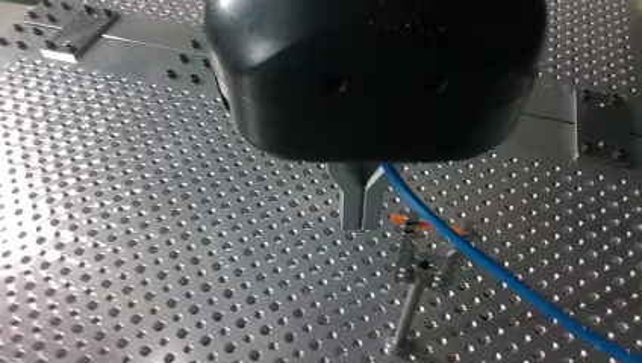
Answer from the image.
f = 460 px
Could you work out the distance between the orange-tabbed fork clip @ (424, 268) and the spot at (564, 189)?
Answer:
24.6cm
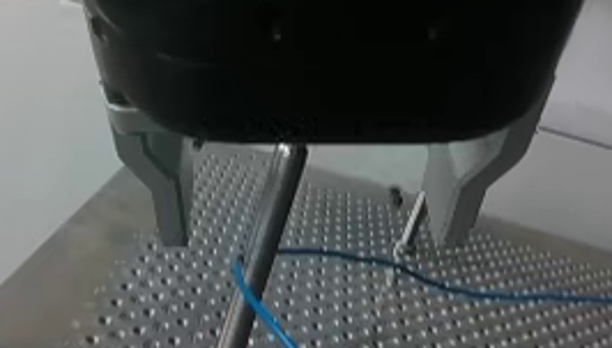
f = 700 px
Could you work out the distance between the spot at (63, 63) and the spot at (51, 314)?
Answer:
90.3cm
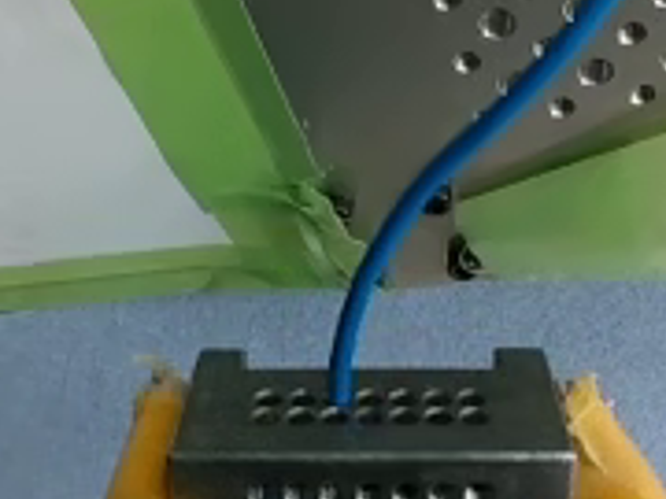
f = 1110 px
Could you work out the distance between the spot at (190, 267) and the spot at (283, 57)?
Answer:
10.9cm
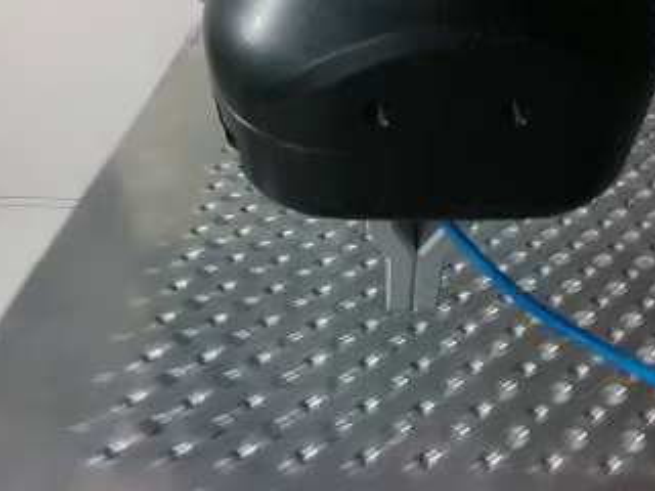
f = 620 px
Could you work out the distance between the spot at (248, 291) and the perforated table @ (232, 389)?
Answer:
5.3cm
